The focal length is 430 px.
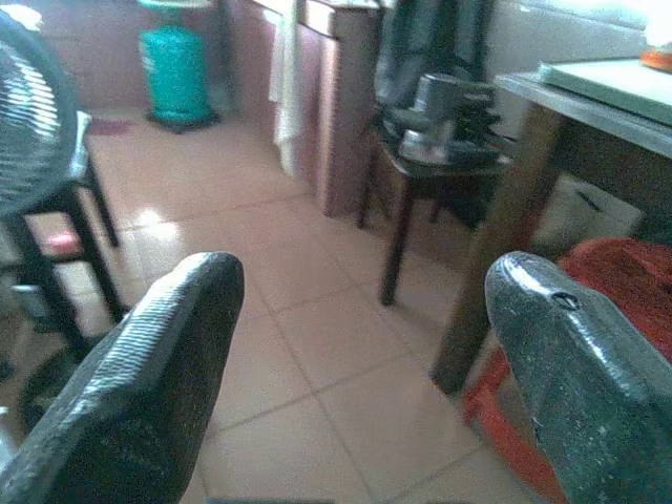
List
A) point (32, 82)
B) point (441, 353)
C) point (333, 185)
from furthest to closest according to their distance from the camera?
point (333, 185)
point (441, 353)
point (32, 82)

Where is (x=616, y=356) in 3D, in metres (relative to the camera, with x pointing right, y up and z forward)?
(0.040, -0.015, 0.061)

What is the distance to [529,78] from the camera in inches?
24.41

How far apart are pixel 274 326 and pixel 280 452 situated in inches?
12.52

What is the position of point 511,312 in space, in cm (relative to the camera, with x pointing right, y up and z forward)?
(3.5, -1.3, 8.7)

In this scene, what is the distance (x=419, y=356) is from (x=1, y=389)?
928 millimetres

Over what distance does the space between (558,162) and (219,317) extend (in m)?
0.652

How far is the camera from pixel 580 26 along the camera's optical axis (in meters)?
1.182

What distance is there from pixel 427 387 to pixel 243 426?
420mm

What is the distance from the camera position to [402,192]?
0.992m

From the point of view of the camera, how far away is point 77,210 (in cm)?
84.0

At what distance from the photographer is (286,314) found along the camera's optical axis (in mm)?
1122

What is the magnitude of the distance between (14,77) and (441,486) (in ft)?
3.060

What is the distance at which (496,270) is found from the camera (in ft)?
0.314

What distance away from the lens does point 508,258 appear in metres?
0.094

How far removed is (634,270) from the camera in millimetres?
687

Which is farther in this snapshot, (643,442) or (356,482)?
(356,482)

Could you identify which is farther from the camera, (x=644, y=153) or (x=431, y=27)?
(x=431, y=27)

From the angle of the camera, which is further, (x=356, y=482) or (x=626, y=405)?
(x=356, y=482)

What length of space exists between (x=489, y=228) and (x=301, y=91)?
89.2 cm

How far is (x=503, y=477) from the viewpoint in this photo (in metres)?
0.851

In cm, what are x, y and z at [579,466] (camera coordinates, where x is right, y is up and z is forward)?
(3.7, -3.4, 6.6)

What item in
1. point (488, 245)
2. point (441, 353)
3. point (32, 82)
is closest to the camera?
point (32, 82)
